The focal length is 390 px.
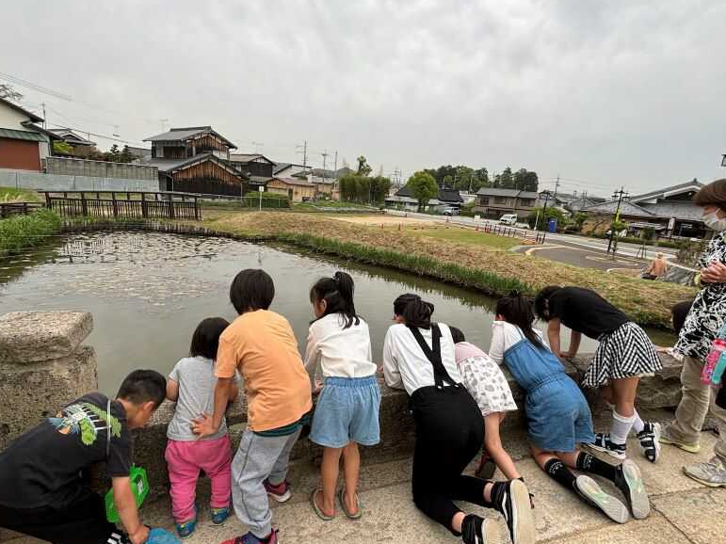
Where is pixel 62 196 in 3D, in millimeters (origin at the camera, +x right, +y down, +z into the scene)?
(-18418, -4647, 23937)

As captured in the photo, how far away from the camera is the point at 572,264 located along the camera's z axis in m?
17.0

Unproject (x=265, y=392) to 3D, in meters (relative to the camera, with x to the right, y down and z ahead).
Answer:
(-0.47, 0.58, 1.89)

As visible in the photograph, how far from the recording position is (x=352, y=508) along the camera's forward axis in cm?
209

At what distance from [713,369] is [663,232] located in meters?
38.7

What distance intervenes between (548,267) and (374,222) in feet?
52.2

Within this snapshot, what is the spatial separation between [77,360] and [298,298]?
322 inches

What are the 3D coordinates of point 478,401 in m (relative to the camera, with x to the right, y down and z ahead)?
(0.66, 0.74, 2.27)

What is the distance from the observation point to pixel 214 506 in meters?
2.02

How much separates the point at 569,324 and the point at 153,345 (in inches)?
247

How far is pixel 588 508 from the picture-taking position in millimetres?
2207

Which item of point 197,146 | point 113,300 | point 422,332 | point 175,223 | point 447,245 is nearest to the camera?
point 422,332

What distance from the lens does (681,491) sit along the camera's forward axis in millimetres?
2367

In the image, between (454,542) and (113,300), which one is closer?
(454,542)

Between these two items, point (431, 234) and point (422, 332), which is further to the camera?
point (431, 234)

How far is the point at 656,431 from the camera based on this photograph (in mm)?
2713

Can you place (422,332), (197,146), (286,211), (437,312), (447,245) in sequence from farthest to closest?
(197,146), (286,211), (447,245), (437,312), (422,332)

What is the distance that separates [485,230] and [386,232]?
38.7ft

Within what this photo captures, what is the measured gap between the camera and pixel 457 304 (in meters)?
11.4

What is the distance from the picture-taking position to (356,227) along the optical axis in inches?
854

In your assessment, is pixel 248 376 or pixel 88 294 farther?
pixel 88 294

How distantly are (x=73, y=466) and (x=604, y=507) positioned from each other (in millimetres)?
2564

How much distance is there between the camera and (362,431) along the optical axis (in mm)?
2094
